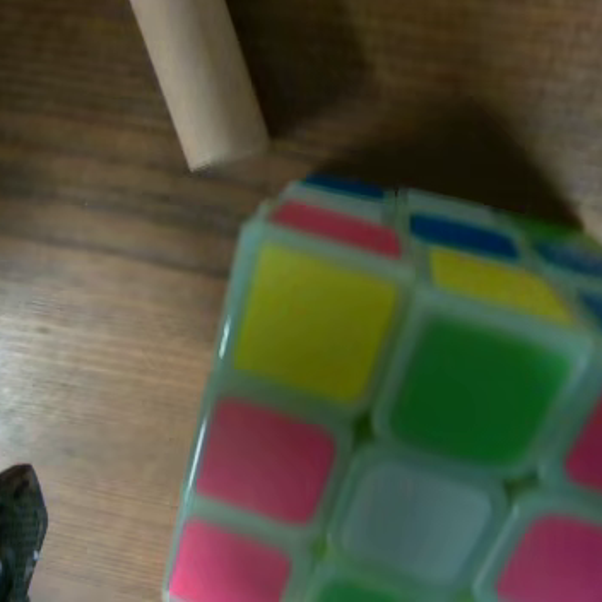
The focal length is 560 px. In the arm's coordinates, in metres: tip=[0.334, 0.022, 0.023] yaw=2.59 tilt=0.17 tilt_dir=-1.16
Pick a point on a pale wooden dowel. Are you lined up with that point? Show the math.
Pale wooden dowel: pixel (182, 12)
Where the gripper would land: (300, 495)
Gap right in the image ≈ -0.022 m
Gap up in the image ≈ 0.077 m
Image right, in the arm's axes = (cos(yaw), sin(yaw)) = (cos(2.59), sin(2.59)) = (-0.852, 0.524)
Image up, in the arm's axes = (-sin(yaw), cos(yaw)) = (-0.524, -0.852)
Move = gap right · image right + gap up · image up = -0.022 · (-0.852, 0.524) + 0.077 · (-0.524, -0.852) = (-0.022, -0.077) m
New position = tip + move = (0.334, 0.022) + (-0.022, -0.077) = (0.312, -0.055) m
Length of the move = √((-0.022)² + (-0.077)²) = 0.080 m
Lined up (within 0.02 m)? 0.080 ≥ 0.02, so no
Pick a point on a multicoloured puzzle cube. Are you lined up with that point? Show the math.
Multicoloured puzzle cube: pixel (479, 423)
Where the gripper would land: (300, 495)
Gap right in the image ≈ 0.023 m
Gap up in the image ≈ 0.031 m
Image right, in the arm's axes = (cos(yaw), sin(yaw)) = (cos(2.59), sin(2.59)) = (-0.852, 0.524)
Image up, in the arm's axes = (-sin(yaw), cos(yaw)) = (-0.524, -0.852)
Move = gap right · image right + gap up · image up = 0.023 · (-0.852, 0.524) + 0.031 · (-0.524, -0.852) = (-0.036, -0.014) m
New position = tip + move = (0.334, 0.022) + (-0.036, -0.014) = (0.298, 0.008) m
Length of the move = √((-0.036)² + (-0.014)²) = 0.039 m
Lined up (within 0.02 m)? 0.039 ≥ 0.02, so no
